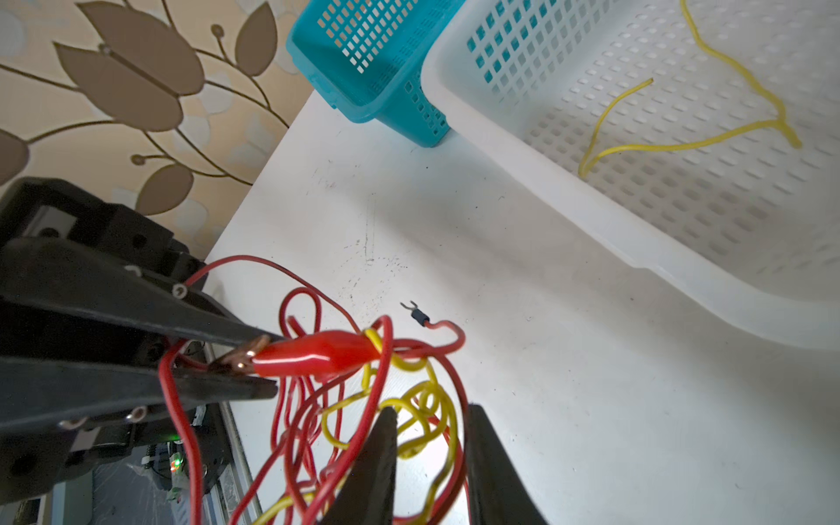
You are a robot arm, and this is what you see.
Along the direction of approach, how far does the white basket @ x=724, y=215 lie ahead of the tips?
approximately 0.114 meters
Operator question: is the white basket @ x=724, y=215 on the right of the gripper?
yes
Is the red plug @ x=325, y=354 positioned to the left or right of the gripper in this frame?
left
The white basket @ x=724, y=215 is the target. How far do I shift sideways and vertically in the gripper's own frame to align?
right: 0.189 meters and up: 0.024 meters
